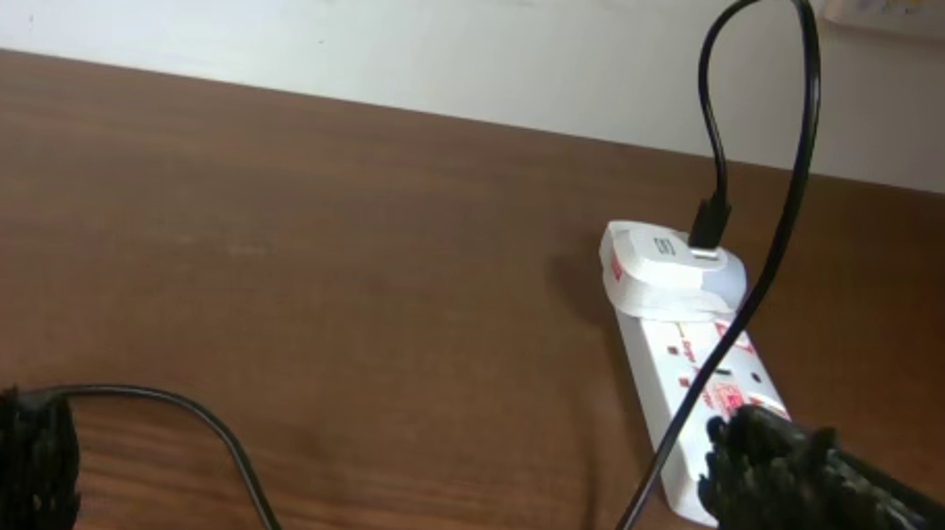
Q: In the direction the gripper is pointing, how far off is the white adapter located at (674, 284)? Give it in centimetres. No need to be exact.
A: 23 centimetres
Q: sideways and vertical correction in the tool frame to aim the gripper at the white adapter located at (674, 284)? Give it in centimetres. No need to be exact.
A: 14 centimetres to the right; 12 centimetres down
